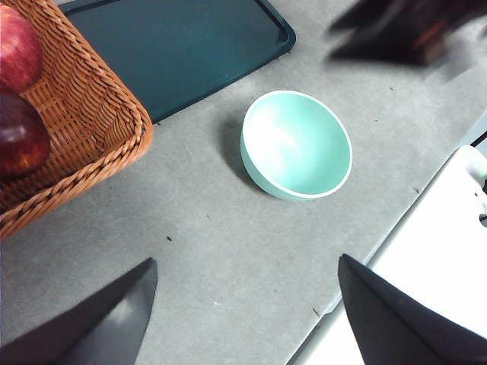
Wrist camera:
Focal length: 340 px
The round dark maroon plum at <19, 142> - up or down from the tool axis in the wrist image?
=> up
How big is the sideways gap from the hand to the round dark maroon plum at <19, 142>, and which way?
=> left: 16.5 centimeters
How far must the end effector move forward until its tips are level with the round dark maroon plum at <19, 142>?
=> roughly 13.7 centimeters
